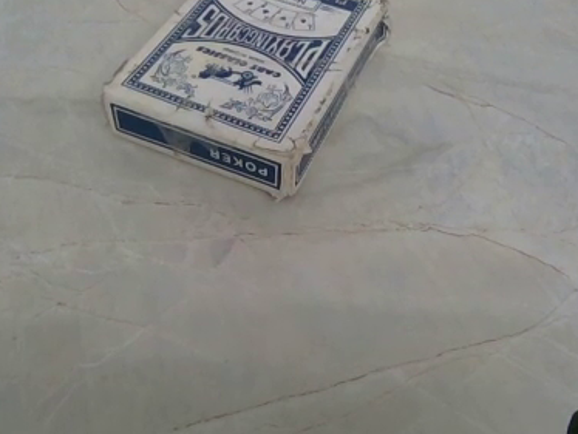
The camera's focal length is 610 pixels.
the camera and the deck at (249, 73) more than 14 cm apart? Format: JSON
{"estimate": true}

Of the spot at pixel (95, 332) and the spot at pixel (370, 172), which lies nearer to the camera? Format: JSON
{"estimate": "spot at pixel (95, 332)"}

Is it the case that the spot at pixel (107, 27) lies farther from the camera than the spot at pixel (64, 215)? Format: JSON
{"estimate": true}

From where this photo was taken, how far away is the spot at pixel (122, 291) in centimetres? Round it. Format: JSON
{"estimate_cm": 17}

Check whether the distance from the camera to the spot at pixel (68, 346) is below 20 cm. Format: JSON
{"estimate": true}

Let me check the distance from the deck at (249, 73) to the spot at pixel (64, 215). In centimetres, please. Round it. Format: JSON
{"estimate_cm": 7}

